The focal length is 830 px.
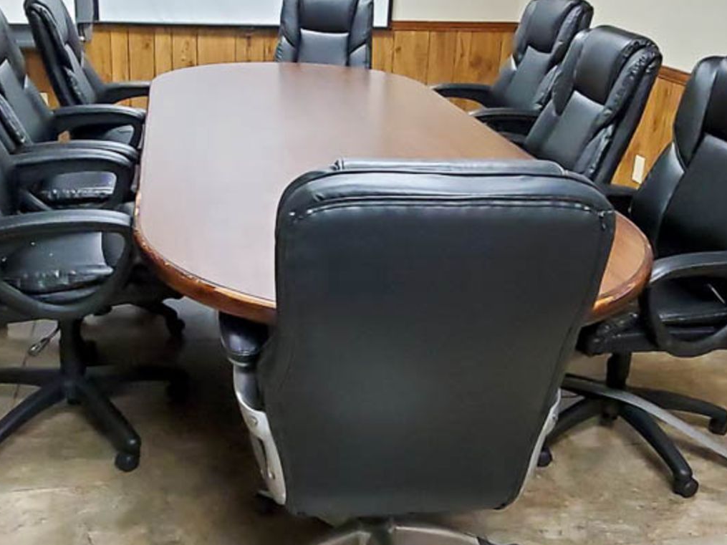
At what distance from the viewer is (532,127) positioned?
307 cm

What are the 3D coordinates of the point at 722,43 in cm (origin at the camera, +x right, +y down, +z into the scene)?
(140, -90, 336)

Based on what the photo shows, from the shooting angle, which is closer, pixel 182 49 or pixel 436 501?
pixel 436 501

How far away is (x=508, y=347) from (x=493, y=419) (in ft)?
0.53

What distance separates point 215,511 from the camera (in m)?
1.94

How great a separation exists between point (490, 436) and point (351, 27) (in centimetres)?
305

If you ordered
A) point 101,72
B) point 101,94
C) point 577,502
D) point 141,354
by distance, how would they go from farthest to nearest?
point 101,72
point 101,94
point 141,354
point 577,502

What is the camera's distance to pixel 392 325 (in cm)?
120

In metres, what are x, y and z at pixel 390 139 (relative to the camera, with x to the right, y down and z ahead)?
(0.07, -0.39, 2.44)

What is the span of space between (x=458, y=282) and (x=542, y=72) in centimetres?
254

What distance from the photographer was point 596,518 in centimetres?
205

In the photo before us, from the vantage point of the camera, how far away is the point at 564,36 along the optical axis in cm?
337

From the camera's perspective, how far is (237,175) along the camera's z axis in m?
2.04

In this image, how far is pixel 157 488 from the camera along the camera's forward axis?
6.59 ft

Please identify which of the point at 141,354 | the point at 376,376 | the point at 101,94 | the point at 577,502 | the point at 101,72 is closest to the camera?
the point at 376,376

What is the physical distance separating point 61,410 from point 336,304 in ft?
4.70

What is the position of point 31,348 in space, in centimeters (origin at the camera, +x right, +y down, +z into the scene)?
(-106, 24, 259)

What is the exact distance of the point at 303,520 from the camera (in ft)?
6.40

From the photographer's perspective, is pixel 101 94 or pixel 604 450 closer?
pixel 604 450

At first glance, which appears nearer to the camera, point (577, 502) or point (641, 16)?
point (577, 502)

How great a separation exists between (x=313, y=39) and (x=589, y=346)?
8.55ft

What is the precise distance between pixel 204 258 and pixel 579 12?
239 centimetres

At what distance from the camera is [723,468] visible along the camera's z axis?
228 centimetres
